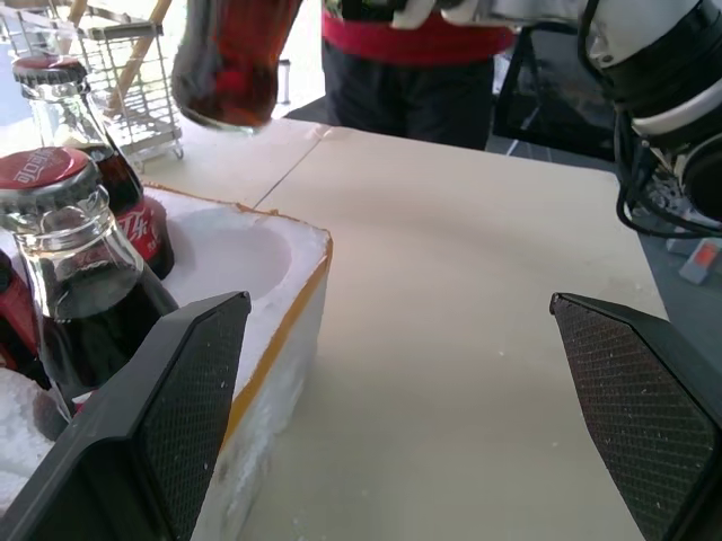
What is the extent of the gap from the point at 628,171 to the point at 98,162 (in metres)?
0.328

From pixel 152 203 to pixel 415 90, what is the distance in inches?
24.90

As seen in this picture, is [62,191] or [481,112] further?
[481,112]

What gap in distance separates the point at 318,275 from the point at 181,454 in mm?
168

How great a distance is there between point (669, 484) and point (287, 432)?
0.224 meters

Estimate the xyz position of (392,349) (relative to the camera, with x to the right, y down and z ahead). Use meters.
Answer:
(0.022, 0.055, 0.316)

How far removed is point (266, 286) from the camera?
23.3cm

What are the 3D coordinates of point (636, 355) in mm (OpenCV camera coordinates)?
(45, 14, 72)

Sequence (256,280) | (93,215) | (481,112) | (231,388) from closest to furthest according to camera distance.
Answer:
(231,388), (93,215), (256,280), (481,112)

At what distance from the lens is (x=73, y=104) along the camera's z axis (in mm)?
205

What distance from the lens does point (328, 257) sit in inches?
9.64

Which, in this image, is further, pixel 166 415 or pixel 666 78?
pixel 666 78

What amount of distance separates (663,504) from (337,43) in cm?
84.2

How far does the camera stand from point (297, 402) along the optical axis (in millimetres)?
276

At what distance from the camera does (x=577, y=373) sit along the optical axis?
9.3 cm

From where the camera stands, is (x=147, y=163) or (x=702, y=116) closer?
(x=702, y=116)

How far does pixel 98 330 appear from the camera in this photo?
146mm

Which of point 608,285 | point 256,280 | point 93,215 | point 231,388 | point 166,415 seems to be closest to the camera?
point 166,415

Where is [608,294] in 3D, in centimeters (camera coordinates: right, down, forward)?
(21.5, 2.0, 38.5)

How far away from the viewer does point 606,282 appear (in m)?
0.399

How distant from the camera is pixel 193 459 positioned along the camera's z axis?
7.0cm

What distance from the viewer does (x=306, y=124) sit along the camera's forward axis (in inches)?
27.62

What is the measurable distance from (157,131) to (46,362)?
465mm
